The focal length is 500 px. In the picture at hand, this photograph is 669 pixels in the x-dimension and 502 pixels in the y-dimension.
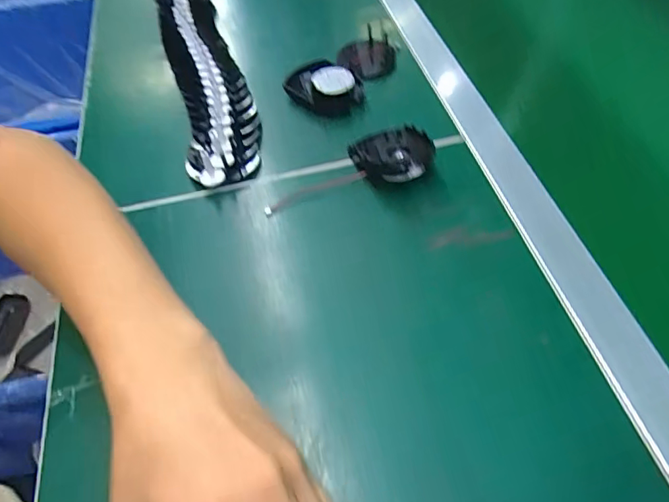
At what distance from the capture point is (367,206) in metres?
0.398

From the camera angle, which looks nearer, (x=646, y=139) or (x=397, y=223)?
(x=397, y=223)

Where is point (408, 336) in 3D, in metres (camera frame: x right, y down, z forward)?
(0.056, 0.064, 0.378)

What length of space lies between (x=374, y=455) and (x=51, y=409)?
21.8 centimetres

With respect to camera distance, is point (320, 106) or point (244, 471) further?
point (320, 106)

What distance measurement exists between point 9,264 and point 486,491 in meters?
0.844

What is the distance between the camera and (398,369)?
1.236 ft

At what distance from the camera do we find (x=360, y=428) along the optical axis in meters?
0.371

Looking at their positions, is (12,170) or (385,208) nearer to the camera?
(12,170)

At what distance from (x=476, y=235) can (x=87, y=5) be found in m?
0.821

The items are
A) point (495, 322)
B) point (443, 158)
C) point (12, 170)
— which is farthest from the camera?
point (443, 158)

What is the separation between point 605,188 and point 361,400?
1409 mm

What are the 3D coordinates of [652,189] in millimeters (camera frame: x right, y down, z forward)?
(927, -179, 1424)

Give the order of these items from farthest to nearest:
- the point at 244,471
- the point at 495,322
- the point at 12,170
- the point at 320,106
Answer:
the point at 320,106 > the point at 495,322 > the point at 12,170 > the point at 244,471

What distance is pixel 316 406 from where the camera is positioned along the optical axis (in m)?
0.370

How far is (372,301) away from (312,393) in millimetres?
80

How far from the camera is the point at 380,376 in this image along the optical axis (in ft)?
1.231

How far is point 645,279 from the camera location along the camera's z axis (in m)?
1.531

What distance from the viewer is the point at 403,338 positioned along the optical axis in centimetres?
37.8

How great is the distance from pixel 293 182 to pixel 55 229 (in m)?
0.185

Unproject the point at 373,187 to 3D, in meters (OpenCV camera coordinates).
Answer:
(0.032, -0.051, 0.403)

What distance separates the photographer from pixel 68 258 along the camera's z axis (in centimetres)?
28.9

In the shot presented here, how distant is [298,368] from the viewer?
369mm
